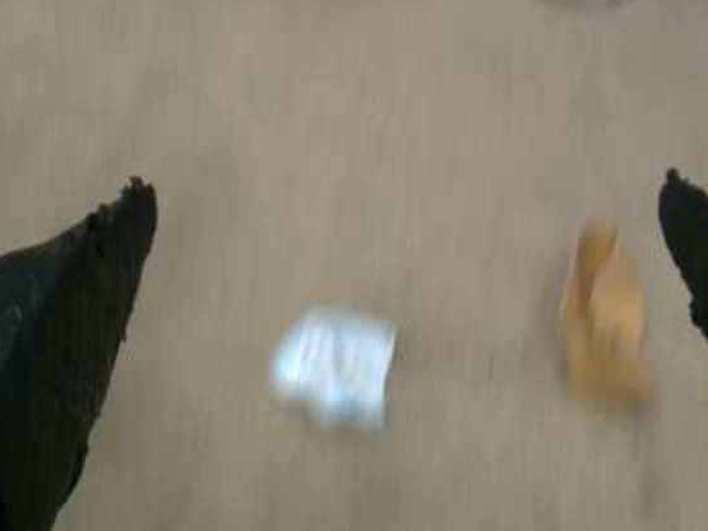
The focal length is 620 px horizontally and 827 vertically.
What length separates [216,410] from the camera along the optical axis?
2.119ft

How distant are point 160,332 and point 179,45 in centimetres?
54.0

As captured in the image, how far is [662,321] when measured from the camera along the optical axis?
769 millimetres

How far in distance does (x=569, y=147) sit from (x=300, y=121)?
0.435 metres

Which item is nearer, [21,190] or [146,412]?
[146,412]

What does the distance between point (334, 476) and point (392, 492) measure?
56mm

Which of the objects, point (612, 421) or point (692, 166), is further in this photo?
point (692, 166)

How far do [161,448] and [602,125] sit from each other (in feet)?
2.641

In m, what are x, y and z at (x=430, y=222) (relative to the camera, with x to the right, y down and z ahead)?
(0.106, -0.045, 0.852)

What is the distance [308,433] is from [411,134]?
0.464 m

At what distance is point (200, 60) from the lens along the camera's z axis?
3.506ft

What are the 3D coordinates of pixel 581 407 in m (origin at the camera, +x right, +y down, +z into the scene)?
(0.247, 0.115, 0.679)

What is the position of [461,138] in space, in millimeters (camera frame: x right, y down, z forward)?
(172, -154, 985)

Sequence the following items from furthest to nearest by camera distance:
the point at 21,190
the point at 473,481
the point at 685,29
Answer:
the point at 685,29
the point at 21,190
the point at 473,481

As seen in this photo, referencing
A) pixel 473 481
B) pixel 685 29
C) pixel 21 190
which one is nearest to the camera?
pixel 473 481

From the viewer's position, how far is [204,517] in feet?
1.894

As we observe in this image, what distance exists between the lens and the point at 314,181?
88.8 centimetres

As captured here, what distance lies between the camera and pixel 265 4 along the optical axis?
4.003 feet

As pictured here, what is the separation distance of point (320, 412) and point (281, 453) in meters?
0.053

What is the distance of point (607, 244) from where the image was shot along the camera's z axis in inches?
28.47

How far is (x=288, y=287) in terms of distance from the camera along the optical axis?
2.491 feet

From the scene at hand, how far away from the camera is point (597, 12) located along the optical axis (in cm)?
132.8
